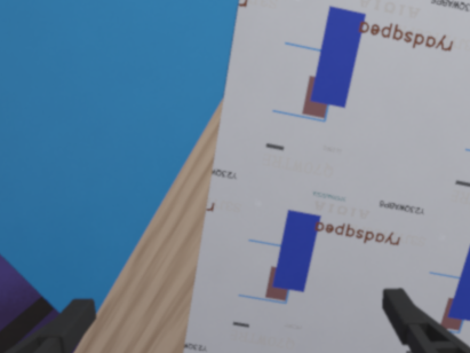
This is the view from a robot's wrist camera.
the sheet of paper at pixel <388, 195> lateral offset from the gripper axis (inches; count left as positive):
-2.7
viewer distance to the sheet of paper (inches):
8.3
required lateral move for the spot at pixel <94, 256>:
left
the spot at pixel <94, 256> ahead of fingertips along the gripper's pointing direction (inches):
3.0
